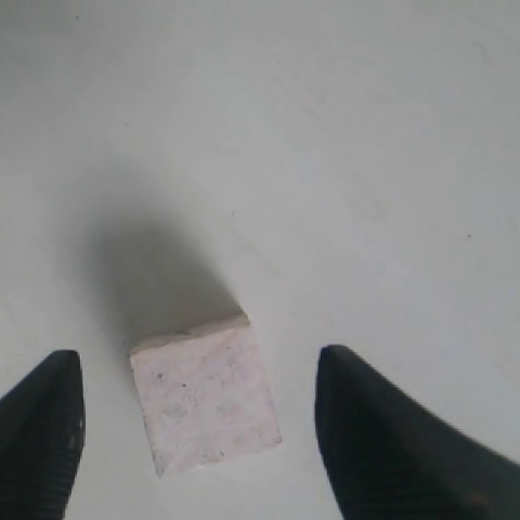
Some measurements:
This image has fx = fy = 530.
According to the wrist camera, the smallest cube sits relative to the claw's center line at 1 inch down.
